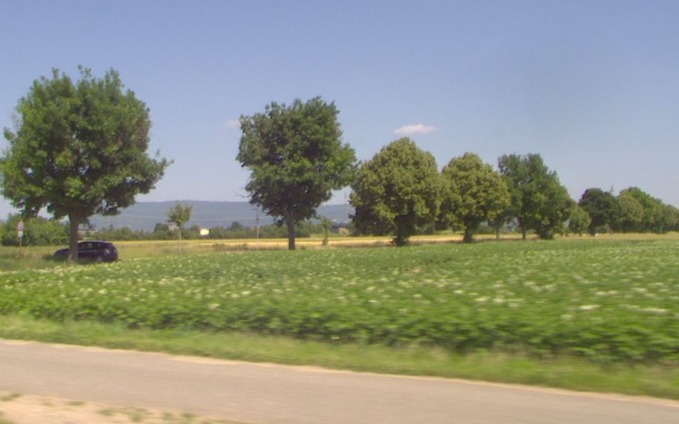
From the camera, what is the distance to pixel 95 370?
28.8 ft

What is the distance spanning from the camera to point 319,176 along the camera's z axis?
2355 inches

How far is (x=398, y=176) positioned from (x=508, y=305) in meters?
63.8

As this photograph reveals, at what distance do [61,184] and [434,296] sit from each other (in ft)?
104

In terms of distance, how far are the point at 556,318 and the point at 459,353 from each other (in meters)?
1.46

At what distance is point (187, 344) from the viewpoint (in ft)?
34.6

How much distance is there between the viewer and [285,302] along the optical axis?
1256 cm

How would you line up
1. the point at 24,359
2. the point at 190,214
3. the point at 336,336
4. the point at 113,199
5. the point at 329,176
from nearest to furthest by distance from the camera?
the point at 24,359 → the point at 336,336 → the point at 113,199 → the point at 190,214 → the point at 329,176

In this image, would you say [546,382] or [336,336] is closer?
[546,382]

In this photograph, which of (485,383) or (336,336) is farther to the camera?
(336,336)

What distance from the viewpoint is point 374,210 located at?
7639 cm

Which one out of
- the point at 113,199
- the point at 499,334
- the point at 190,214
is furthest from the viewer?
the point at 190,214

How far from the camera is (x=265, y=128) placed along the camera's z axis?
60306 millimetres

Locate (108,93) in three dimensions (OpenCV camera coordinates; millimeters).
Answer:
(-13917, -6932, 42599)

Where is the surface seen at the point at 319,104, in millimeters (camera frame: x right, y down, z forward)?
(-1805, -8600, 61282)

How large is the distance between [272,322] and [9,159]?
37437mm

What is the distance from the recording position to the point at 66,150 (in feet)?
129

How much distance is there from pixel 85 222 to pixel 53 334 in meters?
36.3

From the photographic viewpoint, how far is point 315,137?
57260mm

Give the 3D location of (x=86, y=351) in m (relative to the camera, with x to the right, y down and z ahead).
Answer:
(-3.78, 2.00, 10.41)

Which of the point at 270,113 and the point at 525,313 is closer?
the point at 525,313

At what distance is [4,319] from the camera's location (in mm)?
14082

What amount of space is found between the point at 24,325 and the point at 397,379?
777 centimetres
